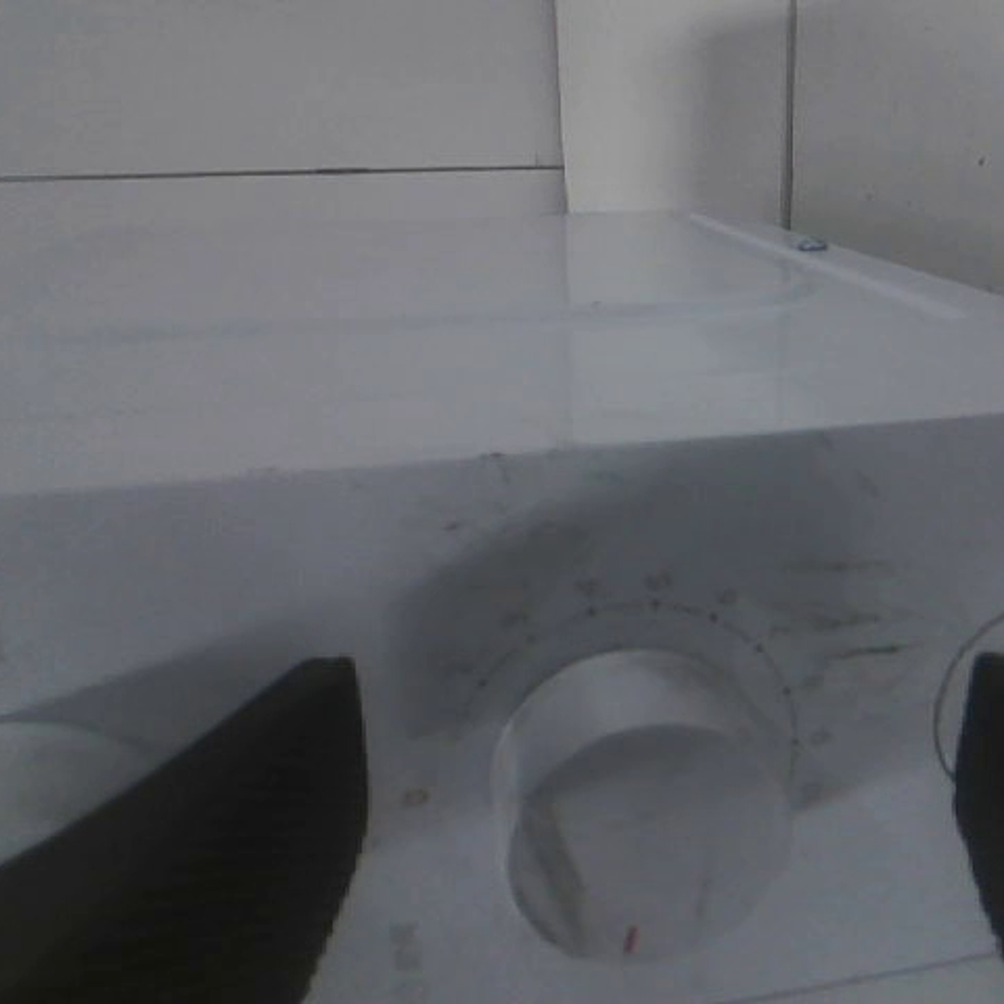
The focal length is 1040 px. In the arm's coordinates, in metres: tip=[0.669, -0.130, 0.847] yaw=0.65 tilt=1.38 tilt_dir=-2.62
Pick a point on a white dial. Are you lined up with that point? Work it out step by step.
White dial: pixel (645, 783)
Going straight down, the gripper lands at: (658, 732)
Offset right in the picture: about -0.004 m
Offset up in the picture: about -0.008 m
Picture right, in the arm's axes = (cos(yaw), sin(yaw)) = (cos(0.65), sin(0.65)) = (0.796, 0.605)
Picture up, in the arm's axes = (-sin(yaw), cos(yaw)) = (-0.605, 0.796)
Move = offset right * picture right + offset up * picture up = -0.004 * (0.796, 0.605) + (-0.008) * (-0.605, 0.796) = (0.002, -0.009) m
Target = tip + move = (0.669, -0.130) + (0.002, -0.009) = (0.671, -0.139) m
Length of the move = sqrt(0.002^2 + (-0.009)^2) = 0.009 m
Lined up (within 0.02 m)? 0.009 < 0.02, so yes
